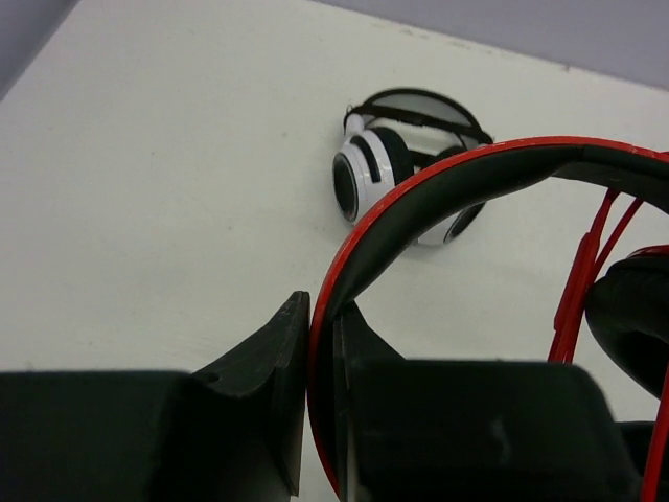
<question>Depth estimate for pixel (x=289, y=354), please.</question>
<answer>about 9.0 cm</answer>
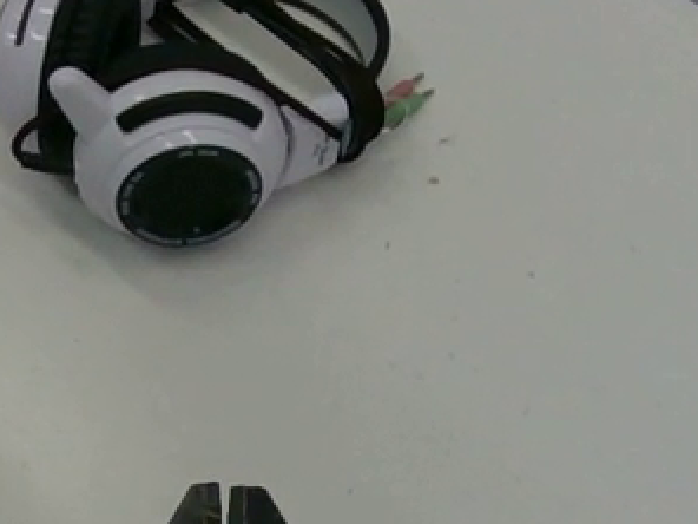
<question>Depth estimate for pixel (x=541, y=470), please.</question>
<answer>about 42.9 cm</answer>
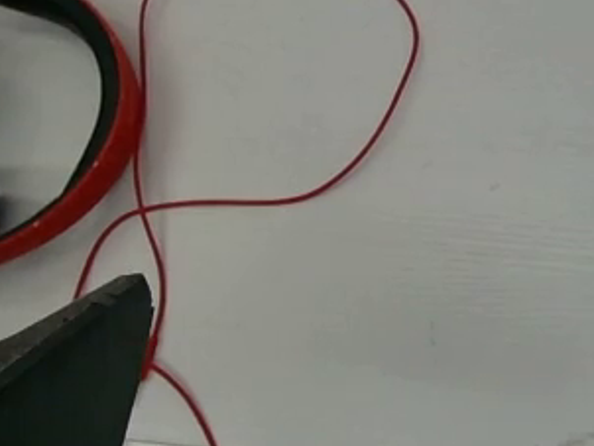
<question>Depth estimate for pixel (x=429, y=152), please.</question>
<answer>about 42.0 cm</answer>
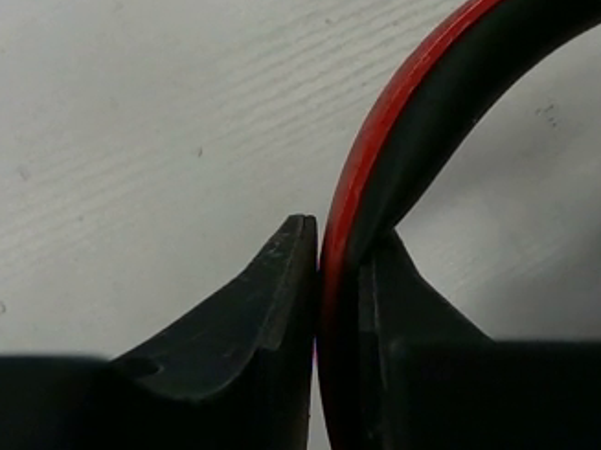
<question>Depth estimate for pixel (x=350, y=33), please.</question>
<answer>about 25.9 cm</answer>
